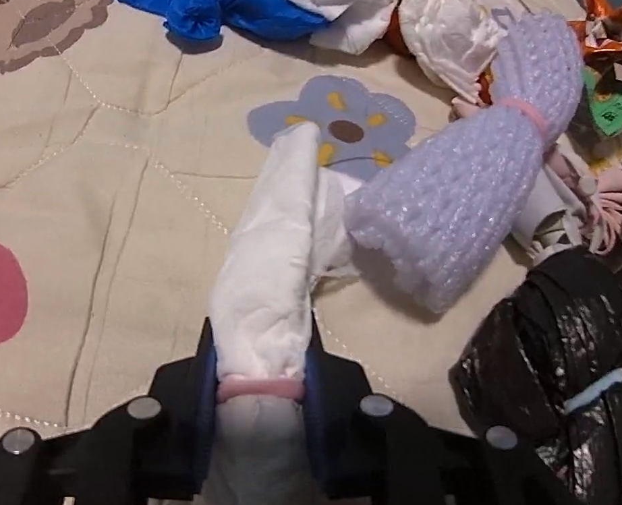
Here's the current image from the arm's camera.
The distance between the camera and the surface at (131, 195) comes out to 13.6 centimeters.
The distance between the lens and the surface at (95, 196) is 13.3 centimeters.
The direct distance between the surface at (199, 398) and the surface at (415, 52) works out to 17.8 centimeters.
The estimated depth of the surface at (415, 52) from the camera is 18.2 centimeters.
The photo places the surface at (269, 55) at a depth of 18.7 centimeters.
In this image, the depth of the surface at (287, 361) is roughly 9.8 centimeters.
